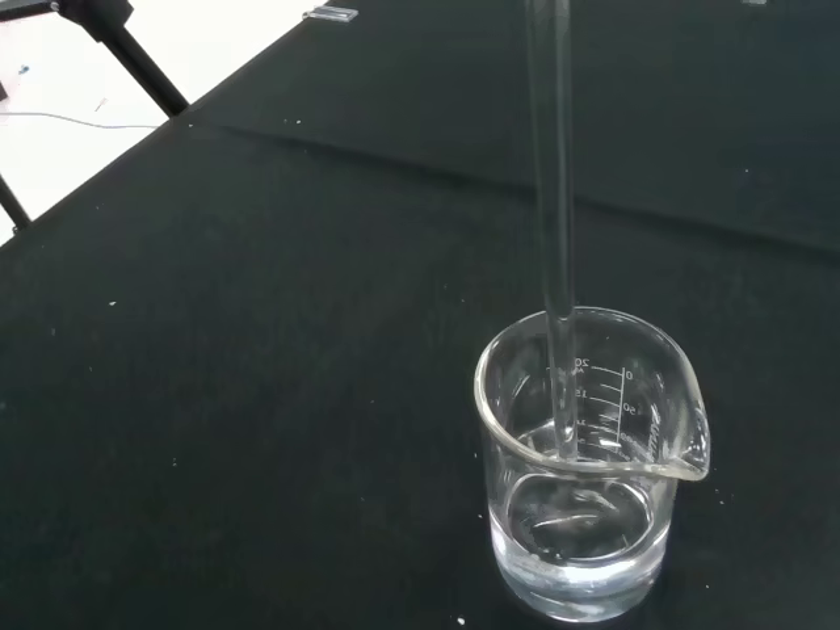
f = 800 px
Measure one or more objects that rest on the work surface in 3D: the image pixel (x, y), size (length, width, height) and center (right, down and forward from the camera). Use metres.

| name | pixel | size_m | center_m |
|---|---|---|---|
| clear glass beaker | [583, 538] | [0.064, 0.064, 0.097] | [0.056, 0.056, 0.280] |

